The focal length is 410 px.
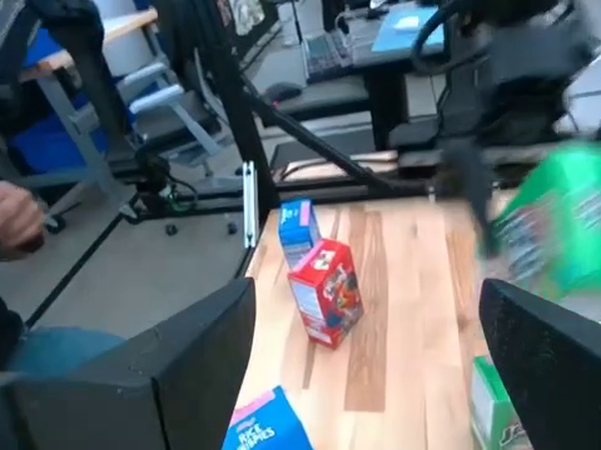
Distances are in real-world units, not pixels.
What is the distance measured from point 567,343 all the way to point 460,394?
41.4 cm

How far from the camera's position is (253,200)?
75.1cm

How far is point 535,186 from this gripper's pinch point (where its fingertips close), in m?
0.142

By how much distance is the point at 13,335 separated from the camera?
0.683m

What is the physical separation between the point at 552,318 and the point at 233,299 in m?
0.066

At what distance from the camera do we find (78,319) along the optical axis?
2.015 m

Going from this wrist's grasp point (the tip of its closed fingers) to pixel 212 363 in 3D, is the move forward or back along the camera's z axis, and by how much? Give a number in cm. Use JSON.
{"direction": "back", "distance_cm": 2.9}

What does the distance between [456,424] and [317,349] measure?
188mm

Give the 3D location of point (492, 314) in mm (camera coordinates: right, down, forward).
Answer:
(47, 22, 96)

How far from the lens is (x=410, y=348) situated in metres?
0.489

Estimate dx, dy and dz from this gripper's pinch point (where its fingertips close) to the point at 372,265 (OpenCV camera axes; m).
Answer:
(0.093, 0.043, 0.512)

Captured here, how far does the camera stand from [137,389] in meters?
0.056

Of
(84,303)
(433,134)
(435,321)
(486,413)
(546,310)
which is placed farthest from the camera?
(84,303)

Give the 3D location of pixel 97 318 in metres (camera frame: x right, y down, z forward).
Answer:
(-0.956, 0.442, 1.988)

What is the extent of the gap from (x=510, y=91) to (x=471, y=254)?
0.380 m

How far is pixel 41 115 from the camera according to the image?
2.714 m

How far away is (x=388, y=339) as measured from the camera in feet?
1.662

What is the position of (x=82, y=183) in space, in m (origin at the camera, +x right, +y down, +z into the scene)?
(-1.650, -0.318, 3.213)

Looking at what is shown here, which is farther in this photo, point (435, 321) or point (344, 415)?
point (435, 321)

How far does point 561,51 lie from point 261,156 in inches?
22.32

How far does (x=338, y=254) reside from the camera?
1.550 ft

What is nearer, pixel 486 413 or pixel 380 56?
pixel 486 413

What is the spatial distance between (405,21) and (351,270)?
104.0 centimetres

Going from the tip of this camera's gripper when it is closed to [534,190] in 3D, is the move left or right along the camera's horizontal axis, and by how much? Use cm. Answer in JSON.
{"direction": "right", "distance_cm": 10.1}

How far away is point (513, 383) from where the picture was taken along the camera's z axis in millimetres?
86

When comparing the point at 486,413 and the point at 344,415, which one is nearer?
the point at 486,413

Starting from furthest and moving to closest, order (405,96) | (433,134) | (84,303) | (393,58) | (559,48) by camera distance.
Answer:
(84,303)
(405,96)
(393,58)
(433,134)
(559,48)
